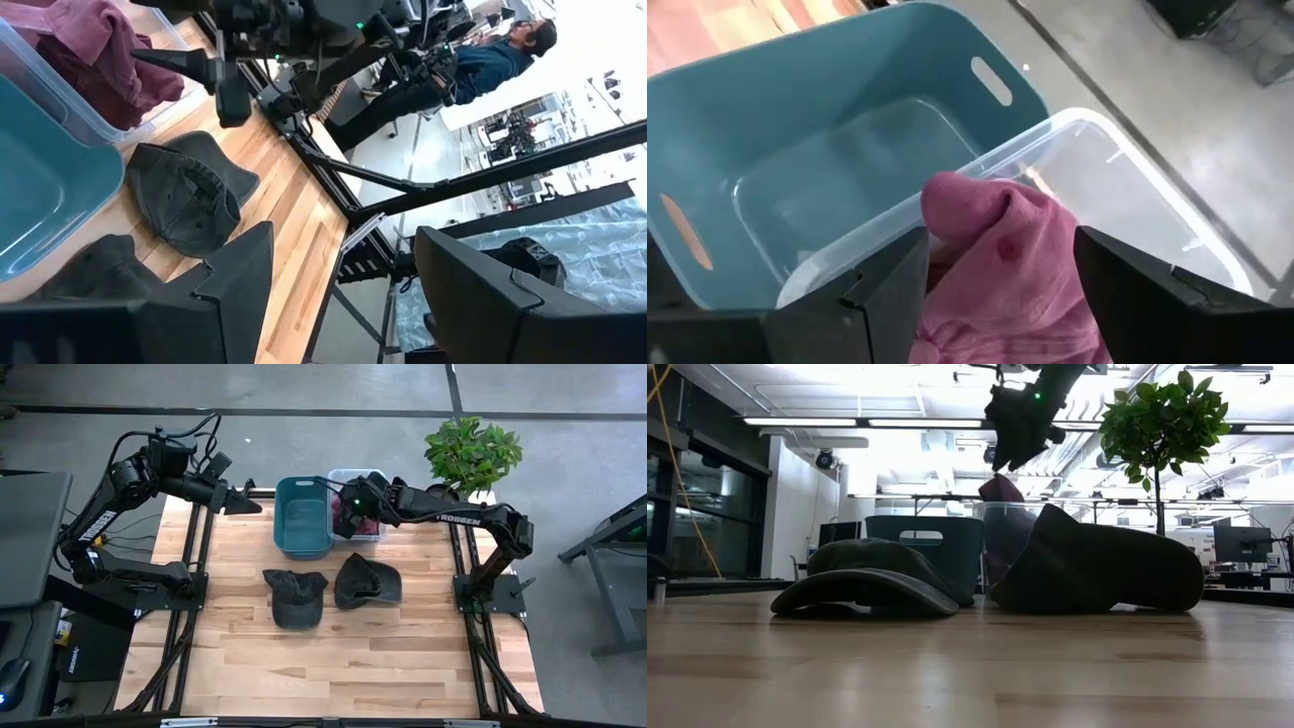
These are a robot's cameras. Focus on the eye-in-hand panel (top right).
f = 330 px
1. For this image, determine the depth of the surface at column 1185, row 71. Round it. Tell me briefly.
7 feet.
2. Distance from camera: which is greater, the surface at column 1182, row 23 or the surface at column 916, row 110? Tell me briefly.
That's the surface at column 1182, row 23.
3. Please report the distance between the lens and the surface at column 1208, row 71. Round it. Tell me briefly.
Roughly 7 feet from the viewpoint.
4. The surface at column 1176, row 44 nearer to the lens than the surface at column 1019, row 139? (yes/no)
no
